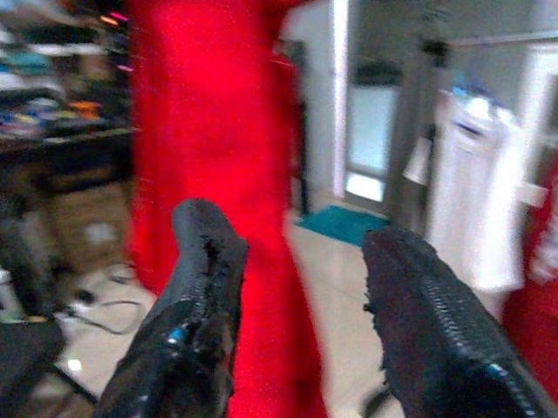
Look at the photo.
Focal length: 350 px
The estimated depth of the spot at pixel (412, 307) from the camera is 6.9 centimetres.
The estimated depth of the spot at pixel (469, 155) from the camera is 69.3 centimetres.
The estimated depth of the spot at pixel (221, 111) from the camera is 18.2 centimetres.
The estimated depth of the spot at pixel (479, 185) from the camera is 65.0 centimetres.
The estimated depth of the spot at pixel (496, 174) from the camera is 58.0 centimetres.
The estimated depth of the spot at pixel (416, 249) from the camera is 8.0 centimetres.
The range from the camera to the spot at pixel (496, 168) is 58.8 centimetres.
